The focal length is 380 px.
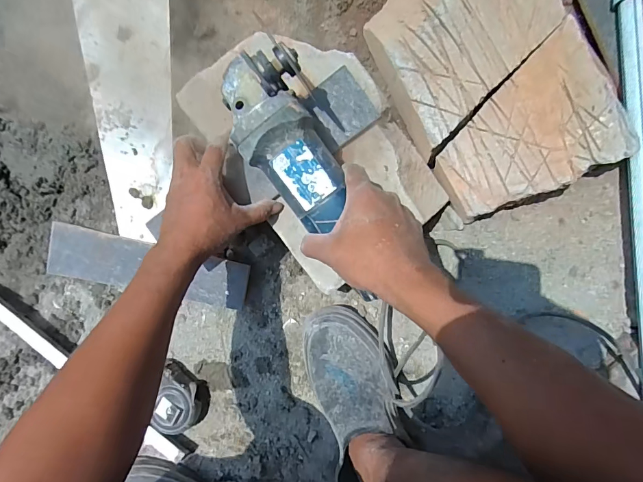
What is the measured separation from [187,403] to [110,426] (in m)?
0.24

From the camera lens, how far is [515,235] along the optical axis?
505 mm

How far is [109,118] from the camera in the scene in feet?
1.69

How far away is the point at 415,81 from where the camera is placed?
1.429ft

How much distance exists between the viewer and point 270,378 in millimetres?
534

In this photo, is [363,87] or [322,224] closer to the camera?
[322,224]

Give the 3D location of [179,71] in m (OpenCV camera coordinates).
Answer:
(-0.188, -0.225, 0.510)

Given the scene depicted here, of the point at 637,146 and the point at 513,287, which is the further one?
the point at 513,287

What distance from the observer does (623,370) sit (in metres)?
0.46

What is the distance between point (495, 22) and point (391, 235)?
30.0cm

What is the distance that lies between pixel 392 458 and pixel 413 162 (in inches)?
12.72

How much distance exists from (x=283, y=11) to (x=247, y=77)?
0.822 ft

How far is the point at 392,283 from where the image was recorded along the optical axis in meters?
0.30

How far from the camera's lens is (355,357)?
481 millimetres

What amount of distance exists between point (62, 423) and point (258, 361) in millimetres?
295

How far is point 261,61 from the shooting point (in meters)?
0.34

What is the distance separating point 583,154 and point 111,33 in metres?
0.59

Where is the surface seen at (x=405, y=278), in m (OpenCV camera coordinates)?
(0.065, 0.029, 0.297)

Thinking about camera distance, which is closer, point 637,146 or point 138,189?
point 637,146

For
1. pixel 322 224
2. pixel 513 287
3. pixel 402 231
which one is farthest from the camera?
pixel 513 287

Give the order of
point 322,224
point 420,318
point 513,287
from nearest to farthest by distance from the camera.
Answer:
point 420,318 → point 322,224 → point 513,287

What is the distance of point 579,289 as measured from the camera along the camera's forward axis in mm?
495

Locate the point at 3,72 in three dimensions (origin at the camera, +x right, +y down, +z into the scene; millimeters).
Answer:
(-459, -244, 555)
